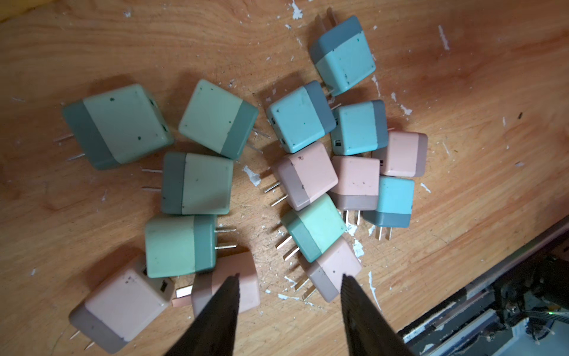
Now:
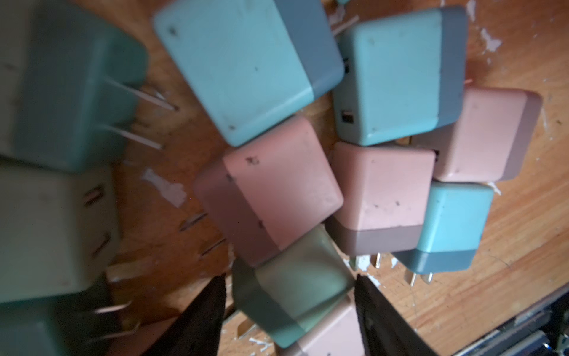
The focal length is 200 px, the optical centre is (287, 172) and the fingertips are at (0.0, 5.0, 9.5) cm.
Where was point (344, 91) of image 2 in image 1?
[336, 132]
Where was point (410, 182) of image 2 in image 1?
[369, 172]
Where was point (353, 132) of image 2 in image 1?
[341, 149]
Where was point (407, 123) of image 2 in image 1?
[364, 145]
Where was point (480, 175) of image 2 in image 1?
[403, 172]
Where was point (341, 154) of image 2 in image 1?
[335, 160]
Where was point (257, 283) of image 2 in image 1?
[299, 218]
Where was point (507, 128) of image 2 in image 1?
[412, 149]
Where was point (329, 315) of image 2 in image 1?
[333, 244]
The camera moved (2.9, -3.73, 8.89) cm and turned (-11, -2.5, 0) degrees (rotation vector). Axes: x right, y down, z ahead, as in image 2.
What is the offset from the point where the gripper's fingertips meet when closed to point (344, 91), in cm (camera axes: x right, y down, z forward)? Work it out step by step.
Same point in image 1: (336, 132)
Lens distortion: small
With the camera's turn undone = (336, 132) rotated by (11, 2.5, 0) degrees = (349, 89)
Parallax in x = 349 - 344 = 5 px, too small to triangulate
Depth ~ 8.0 cm
Right of the camera ~ 2.3 cm
Down from the camera ~ -3.0 cm
Offset = (right, down, depth) - fingertips = (2.3, -3.0, 8.0) - (0.0, 5.0, 9.5) = (2.3, -8.0, -1.5) cm
Would the fingertips close on that exact spot? no
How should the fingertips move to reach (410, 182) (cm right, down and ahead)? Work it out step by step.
Same point in image 1: (369, 172)
Lens distortion: small
With the camera's turn undone = (369, 172) rotated by (11, 2.5, 0) degrees = (381, 133)
Parallax in y = 133 - 182 = -49 px
Pixels from centre = 133 - 172 = -39 px
Depth = (focal length * move down - pixels from centre * move ahead) / parallax = (200 * (-3.73) - (-39) * 8.89) / (-49) = (-746 - (-346.71)) / (-49) = -399.29 / (-49) = 8.1 cm
Right of the camera = (x - centre x) * depth / focal length = (410 - 287) * 8.1 / 200 = 5.0 cm
Down from the camera = (y - centre y) * depth / focal length = (182 - 172) * 8.1 / 200 = 0.4 cm
Offset = (right, down, depth) - fingertips = (5.0, 0.4, 8.1) - (0.0, 5.0, 9.5) = (5.0, -4.6, -1.4) cm
Would the fingertips close on that exact spot? no
